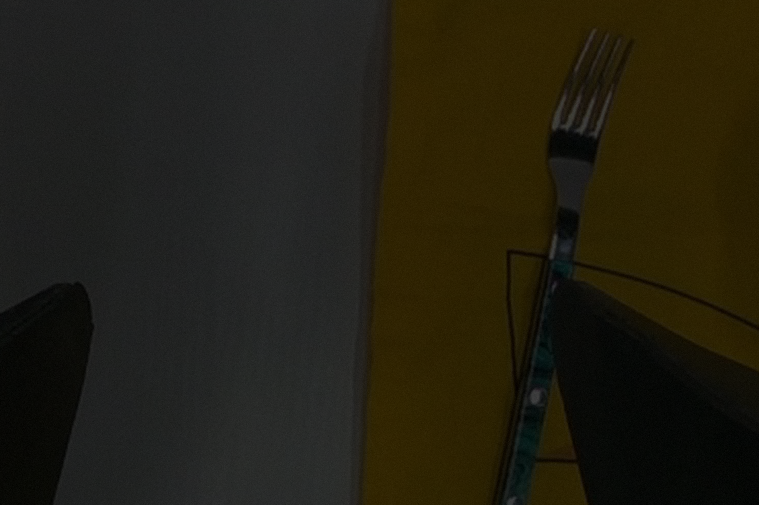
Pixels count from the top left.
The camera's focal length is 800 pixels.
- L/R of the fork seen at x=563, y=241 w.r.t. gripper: right
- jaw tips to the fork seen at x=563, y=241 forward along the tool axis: 129 millimetres
